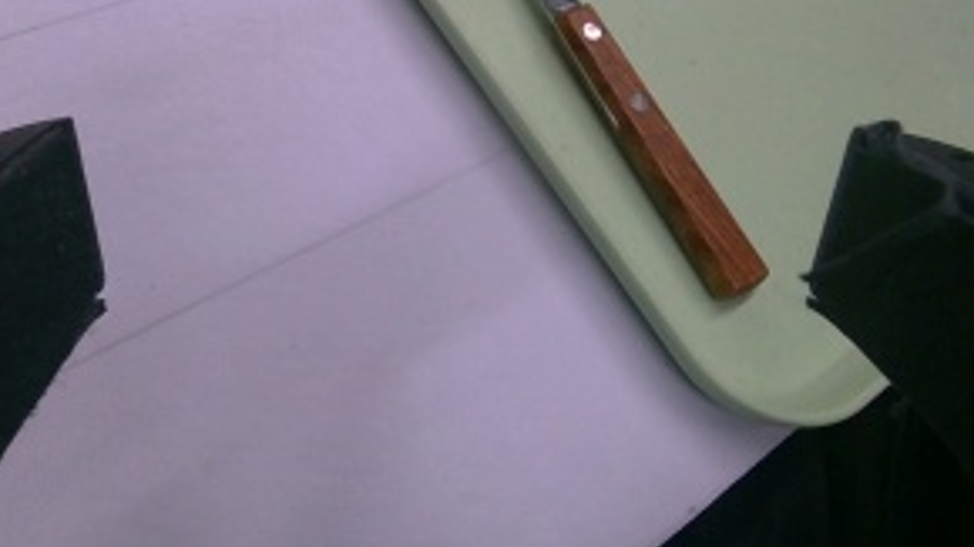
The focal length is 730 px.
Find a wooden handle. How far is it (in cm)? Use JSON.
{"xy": [696, 213], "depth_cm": 20.4}
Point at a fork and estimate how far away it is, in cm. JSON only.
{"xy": [730, 270], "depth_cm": 20.0}
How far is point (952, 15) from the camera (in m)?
0.284
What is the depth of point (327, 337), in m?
0.180
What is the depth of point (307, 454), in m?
0.167
